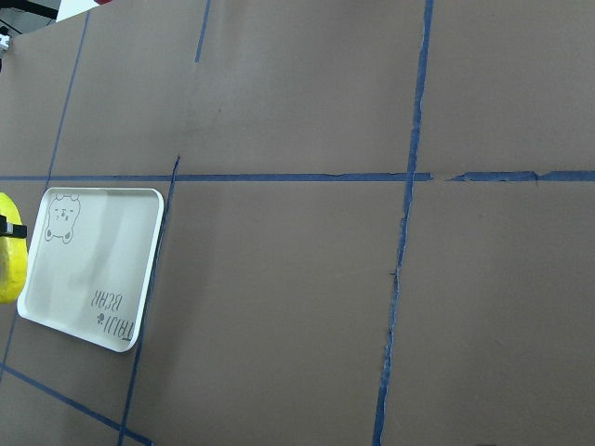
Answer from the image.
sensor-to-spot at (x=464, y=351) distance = 42.5 cm
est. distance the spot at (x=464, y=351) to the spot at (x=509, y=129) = 23.1 cm
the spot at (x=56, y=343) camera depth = 79.1 cm
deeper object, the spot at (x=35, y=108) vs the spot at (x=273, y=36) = the spot at (x=35, y=108)
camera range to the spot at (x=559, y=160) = 41.4 cm
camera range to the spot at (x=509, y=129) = 44.4 cm
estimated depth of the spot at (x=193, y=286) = 63.8 cm
